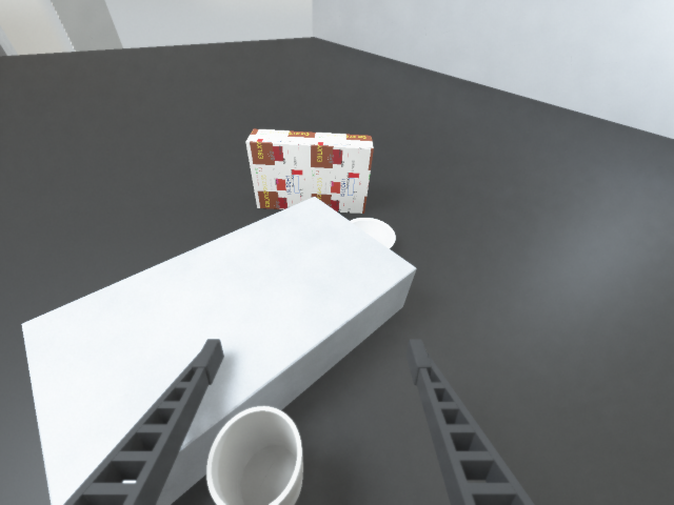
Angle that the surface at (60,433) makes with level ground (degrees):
0 deg
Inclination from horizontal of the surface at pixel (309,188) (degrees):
90 deg
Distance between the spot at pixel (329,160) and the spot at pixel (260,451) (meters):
0.246 m
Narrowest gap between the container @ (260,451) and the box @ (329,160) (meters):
0.230 m
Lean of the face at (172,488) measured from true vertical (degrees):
0 deg
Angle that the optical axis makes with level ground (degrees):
44 deg
